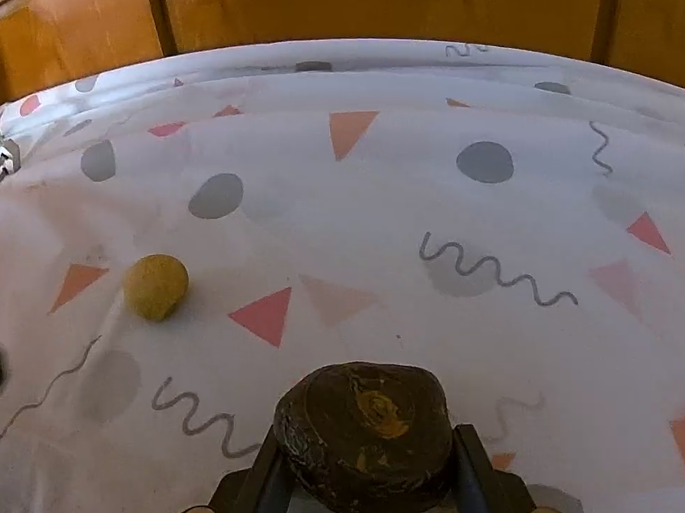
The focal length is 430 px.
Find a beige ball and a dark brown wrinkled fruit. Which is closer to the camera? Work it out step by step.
Beige ball: at (155, 283), depth: about 14.8 cm
Dark brown wrinkled fruit: at (362, 433), depth: about 10.3 cm
Comparison: 10.3 < 14.8
Answer: dark brown wrinkled fruit
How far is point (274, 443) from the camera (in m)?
0.106
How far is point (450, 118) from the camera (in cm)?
20.1
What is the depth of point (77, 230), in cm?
19.7
